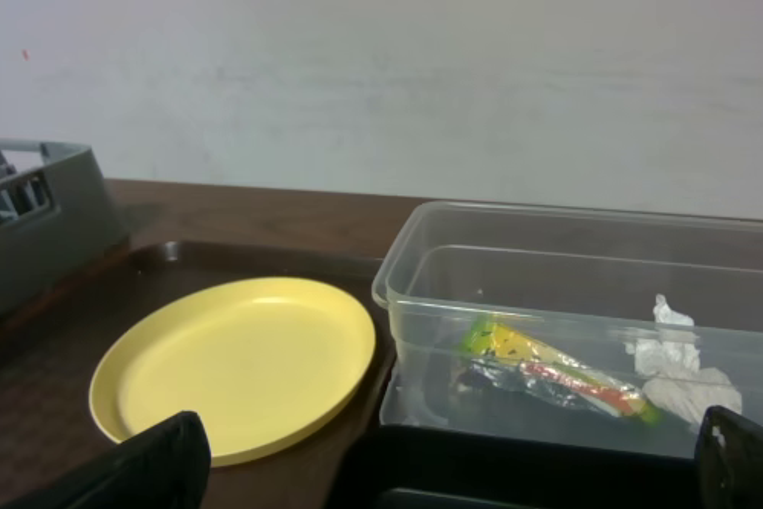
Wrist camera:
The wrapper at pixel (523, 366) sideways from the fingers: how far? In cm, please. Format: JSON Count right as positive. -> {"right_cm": 4.5}
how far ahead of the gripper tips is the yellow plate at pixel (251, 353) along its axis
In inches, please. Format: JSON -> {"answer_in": 9.2}
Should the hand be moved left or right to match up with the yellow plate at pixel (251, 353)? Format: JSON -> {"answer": "left"}
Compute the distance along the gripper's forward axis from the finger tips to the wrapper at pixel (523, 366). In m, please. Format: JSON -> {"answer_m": 0.163}
